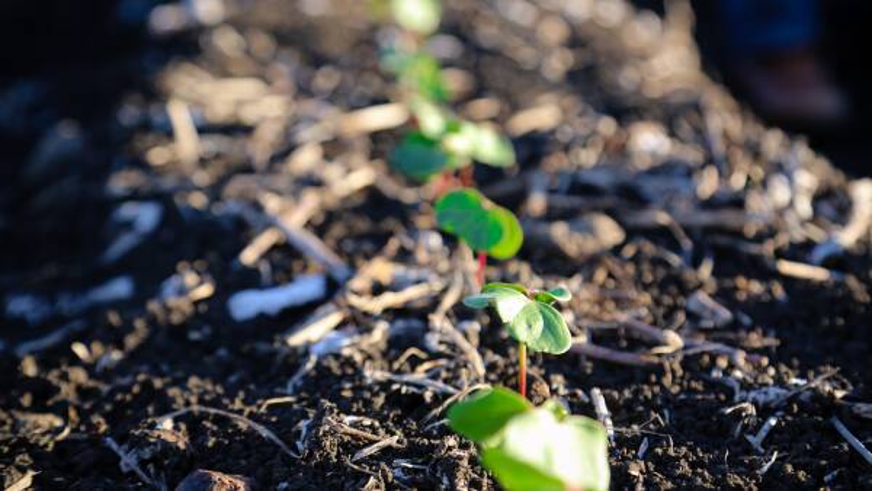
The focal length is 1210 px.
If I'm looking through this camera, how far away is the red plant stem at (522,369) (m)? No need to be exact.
approx. 0.45 metres

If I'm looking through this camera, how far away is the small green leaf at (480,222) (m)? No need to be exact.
approx. 0.49 metres

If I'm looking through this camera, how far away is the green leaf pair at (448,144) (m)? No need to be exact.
approx. 0.57 metres

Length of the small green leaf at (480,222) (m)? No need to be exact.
approx. 0.04 metres

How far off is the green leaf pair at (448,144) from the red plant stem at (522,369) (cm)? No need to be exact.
approx. 15 centimetres

